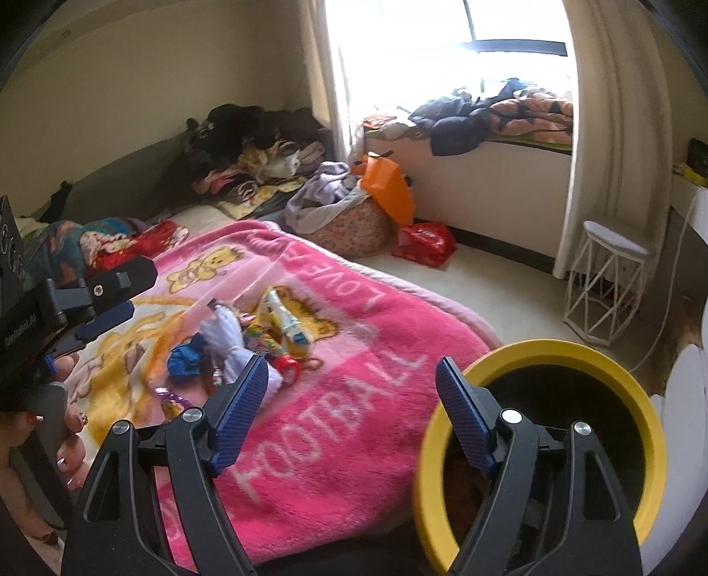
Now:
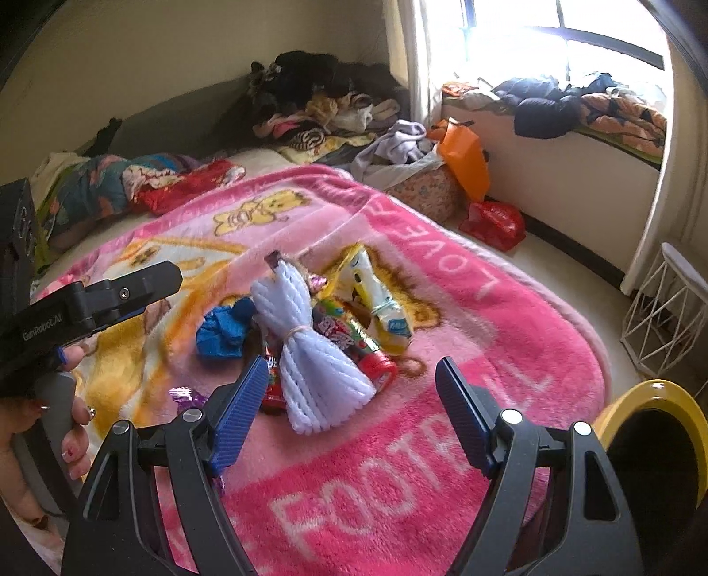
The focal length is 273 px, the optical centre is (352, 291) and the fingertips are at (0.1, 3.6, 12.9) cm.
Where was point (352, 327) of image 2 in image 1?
[267, 342]
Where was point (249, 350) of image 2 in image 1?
[205, 368]
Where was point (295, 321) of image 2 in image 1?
[230, 343]
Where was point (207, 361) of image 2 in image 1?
[177, 381]
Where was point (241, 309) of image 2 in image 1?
[195, 342]
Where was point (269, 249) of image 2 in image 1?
[210, 298]
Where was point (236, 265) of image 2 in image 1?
[189, 313]
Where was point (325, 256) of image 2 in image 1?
[253, 299]
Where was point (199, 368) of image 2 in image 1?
[172, 387]
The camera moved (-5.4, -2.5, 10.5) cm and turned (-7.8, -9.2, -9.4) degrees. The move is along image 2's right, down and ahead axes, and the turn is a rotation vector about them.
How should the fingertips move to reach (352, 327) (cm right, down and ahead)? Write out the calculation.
Match in image 1: (267, 342)
Lens distortion: too large to triangulate
Estimated depth: about 21.9 cm
Right of the camera = (x - centre x) * depth / focal length = (352 - 352) * 21.9 / 273 = 0.0 cm
Down from the camera = (y - centre y) * depth / focal length = (327 - 291) * 21.9 / 273 = 2.9 cm
From the fingertips = (right, down, depth) - fingertips = (0.0, 2.9, 21.9) - (0.1, 3.6, 12.9) = (-0.1, -0.7, 9.0) cm
Is that point where the fingertips would close? no
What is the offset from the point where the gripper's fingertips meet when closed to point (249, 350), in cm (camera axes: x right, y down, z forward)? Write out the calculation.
Match in image 1: (205, 368)
Lens distortion: too large to triangulate
Estimated depth: about 22.7 cm
Right of the camera: about -9.2 cm
Down from the camera: about 5.3 cm
From the fingertips = (right, down, depth) - fingertips = (-9.2, 5.3, 22.7) - (0.1, 3.6, 12.9) = (-9.3, 1.7, 9.8) cm
Is that point where the fingertips would close? no
